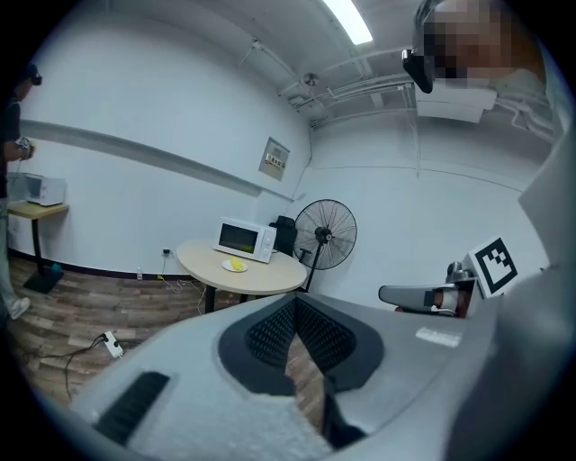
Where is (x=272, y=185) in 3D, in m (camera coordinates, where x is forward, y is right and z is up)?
(2.054, -0.294, 0.676)

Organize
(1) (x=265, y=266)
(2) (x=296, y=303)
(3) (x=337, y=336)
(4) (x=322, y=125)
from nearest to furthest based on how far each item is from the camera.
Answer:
(3) (x=337, y=336) < (2) (x=296, y=303) < (1) (x=265, y=266) < (4) (x=322, y=125)

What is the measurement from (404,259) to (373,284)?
46.9 centimetres

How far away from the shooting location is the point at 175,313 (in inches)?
36.67

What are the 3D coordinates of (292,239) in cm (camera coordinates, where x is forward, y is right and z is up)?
(231.9, 3.2, -18.7)

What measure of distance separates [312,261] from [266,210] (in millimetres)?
1090

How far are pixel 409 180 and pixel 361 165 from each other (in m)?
0.699

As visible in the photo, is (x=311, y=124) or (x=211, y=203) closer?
(x=211, y=203)

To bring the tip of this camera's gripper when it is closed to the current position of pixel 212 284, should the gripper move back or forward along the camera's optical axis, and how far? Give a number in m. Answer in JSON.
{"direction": "forward", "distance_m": 0.447}

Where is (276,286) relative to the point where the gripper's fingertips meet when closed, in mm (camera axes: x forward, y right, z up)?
(583, -85, -256)

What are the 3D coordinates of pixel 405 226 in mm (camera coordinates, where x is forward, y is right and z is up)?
(1312, 1334, 31)

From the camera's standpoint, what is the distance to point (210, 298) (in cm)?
94.6

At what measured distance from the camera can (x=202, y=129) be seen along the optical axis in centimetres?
116.9

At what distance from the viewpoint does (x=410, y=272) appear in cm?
119.3

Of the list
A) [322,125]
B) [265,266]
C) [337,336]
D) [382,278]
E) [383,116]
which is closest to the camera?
[337,336]

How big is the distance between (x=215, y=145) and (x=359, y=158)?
1.967 m

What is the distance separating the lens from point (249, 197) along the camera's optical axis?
1988 millimetres

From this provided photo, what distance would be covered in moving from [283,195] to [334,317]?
7.506 feet

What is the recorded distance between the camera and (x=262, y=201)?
2.080 metres

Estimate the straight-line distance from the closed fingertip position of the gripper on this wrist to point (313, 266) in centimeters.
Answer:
154.5

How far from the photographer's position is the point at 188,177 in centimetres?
134.0

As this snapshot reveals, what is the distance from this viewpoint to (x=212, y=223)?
1675 millimetres

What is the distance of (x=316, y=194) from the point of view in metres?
2.213

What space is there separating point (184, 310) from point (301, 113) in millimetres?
3381

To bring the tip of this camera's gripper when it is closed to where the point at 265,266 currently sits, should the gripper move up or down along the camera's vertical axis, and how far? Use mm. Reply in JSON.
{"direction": "down", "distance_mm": 213}

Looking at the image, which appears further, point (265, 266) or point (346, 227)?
point (346, 227)

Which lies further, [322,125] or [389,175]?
[322,125]
